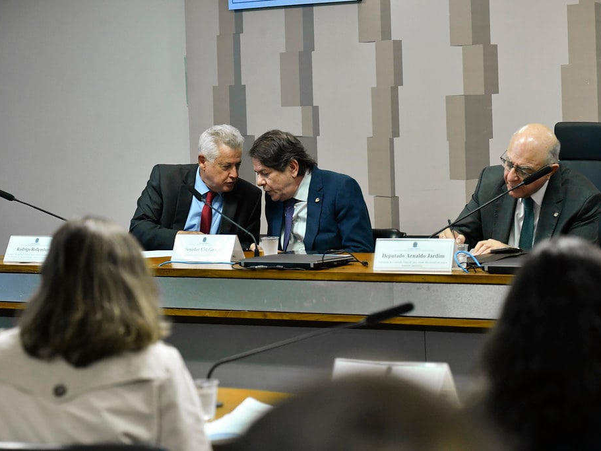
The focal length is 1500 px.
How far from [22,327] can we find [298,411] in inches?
64.6

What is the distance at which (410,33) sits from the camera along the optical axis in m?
8.41

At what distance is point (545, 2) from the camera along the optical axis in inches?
315

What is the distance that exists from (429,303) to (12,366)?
242 centimetres

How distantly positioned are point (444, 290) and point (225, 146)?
2.52 m

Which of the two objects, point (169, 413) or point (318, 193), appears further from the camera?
point (318, 193)

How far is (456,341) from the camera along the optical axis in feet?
15.5

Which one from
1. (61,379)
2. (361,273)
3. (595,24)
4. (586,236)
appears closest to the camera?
(61,379)

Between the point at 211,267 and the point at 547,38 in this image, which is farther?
the point at 547,38

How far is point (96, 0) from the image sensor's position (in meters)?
9.61

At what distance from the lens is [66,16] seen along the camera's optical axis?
31.9 feet

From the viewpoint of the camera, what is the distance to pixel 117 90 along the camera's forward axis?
9612 mm

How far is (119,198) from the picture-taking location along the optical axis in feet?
31.8

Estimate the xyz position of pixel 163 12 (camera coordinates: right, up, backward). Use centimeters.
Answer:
(-85, 132, -936)

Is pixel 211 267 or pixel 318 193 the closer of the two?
pixel 211 267

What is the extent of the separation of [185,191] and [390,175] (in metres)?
1.65

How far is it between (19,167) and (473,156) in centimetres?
333

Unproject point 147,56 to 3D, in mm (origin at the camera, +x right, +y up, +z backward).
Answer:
(-964, 1063, -9463)

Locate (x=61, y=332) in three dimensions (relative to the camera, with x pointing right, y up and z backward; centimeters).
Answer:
(-38, -17, -240)

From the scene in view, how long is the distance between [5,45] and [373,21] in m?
2.82

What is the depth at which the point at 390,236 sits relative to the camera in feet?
23.9

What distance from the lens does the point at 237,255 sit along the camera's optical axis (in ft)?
18.6

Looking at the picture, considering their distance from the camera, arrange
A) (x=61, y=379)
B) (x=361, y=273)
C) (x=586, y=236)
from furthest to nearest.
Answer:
(x=586, y=236) > (x=361, y=273) > (x=61, y=379)
